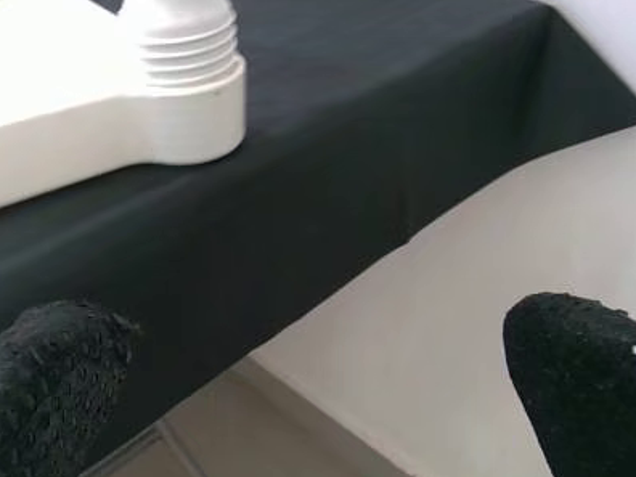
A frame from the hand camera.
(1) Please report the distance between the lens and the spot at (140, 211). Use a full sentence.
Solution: The depth of the spot at (140, 211) is 0.252 metres.
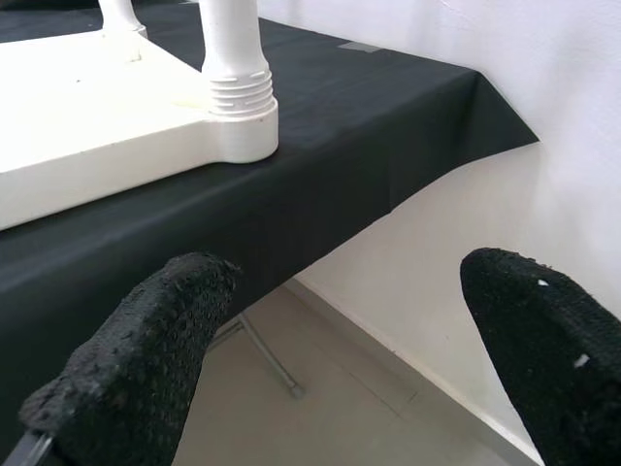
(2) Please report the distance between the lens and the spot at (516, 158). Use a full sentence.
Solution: The depth of the spot at (516, 158) is 0.493 metres.
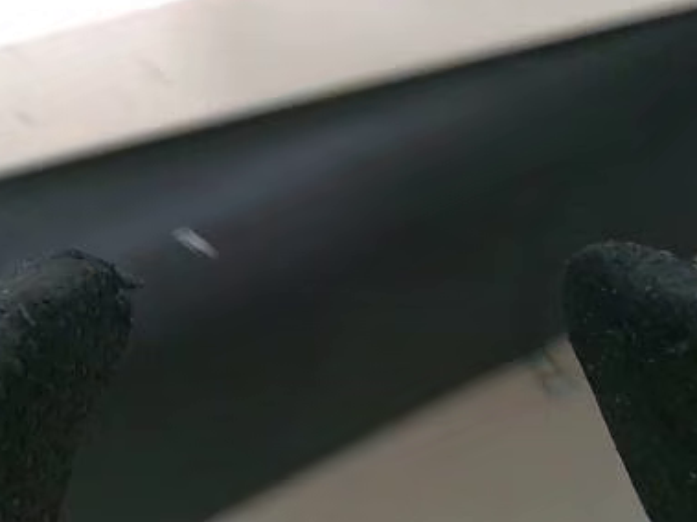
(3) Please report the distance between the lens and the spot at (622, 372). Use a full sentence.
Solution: The depth of the spot at (622, 372) is 0.091 metres.
